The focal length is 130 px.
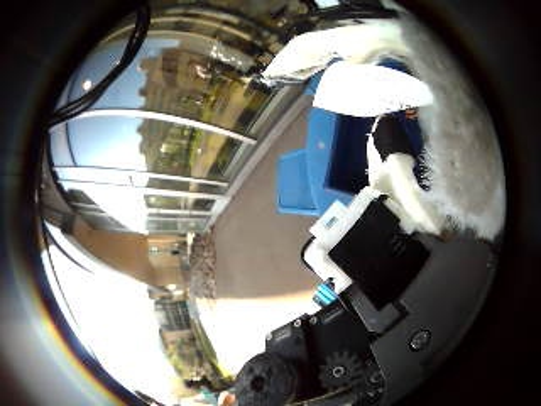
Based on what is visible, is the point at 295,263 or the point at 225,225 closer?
the point at 295,263

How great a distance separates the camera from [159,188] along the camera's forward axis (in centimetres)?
196.1

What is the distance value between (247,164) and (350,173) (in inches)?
73.99

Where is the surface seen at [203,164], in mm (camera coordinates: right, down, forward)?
(-1101, -580, 1964)

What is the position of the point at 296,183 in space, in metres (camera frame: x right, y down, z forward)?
(0.196, -0.118, 0.921)

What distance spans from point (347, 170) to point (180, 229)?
4489mm

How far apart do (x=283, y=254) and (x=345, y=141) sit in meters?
1.496

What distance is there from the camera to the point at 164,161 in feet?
5.216

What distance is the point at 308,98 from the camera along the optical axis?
1.275 metres

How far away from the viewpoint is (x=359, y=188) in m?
0.314

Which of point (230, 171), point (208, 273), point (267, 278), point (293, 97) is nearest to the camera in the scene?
point (293, 97)

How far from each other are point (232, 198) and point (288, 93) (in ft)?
7.401

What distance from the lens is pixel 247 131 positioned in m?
1.743

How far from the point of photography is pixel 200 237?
4289mm

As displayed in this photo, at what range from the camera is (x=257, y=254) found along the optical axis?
1937 mm

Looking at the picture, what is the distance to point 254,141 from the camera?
5.764 ft

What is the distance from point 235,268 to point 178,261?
4557 mm

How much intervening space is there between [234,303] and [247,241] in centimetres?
191.8

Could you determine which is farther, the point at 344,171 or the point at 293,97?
the point at 293,97

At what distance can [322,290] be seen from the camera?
0.416 m

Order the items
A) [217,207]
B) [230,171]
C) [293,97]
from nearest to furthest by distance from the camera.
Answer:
[293,97] → [230,171] → [217,207]

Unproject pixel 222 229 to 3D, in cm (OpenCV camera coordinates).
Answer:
(-124.2, 77.4, 321.1)

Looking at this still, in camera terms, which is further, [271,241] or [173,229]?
[173,229]
